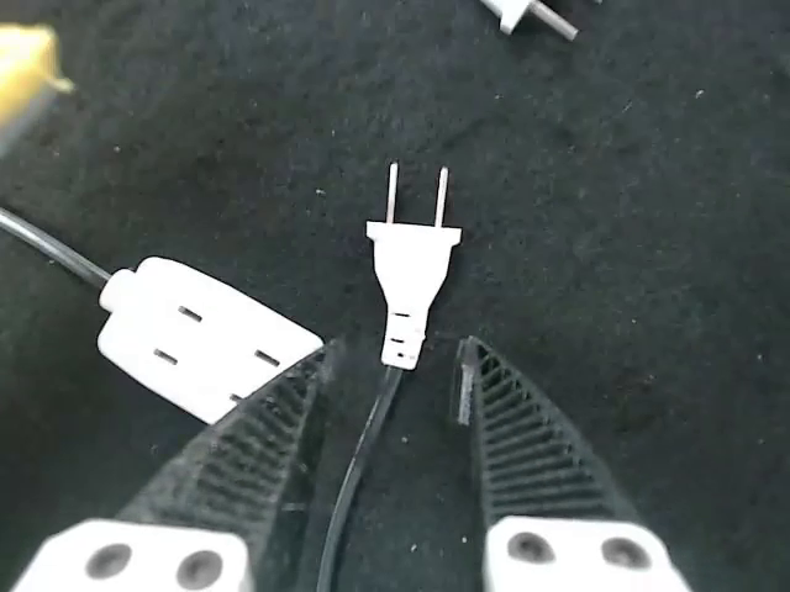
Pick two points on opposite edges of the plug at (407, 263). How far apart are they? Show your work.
Physical size ~ 2.0 cm
Edge pixels: (373, 251), (446, 277)
Apparent size = sqrt((446 - 373)**2 + (277 - 251)**2) = 77 px
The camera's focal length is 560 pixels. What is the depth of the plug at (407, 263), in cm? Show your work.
Depth = focal length * physical size / apparent size = 560 * 2.0 / 77 = 14.5 cm
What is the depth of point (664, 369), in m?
0.15
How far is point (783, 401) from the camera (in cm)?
15.0
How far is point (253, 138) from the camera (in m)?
0.15
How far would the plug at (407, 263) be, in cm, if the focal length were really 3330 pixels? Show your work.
Depth = focal length * physical size / apparent size = 3330 * 2.0 / 77 = 86.5 cm
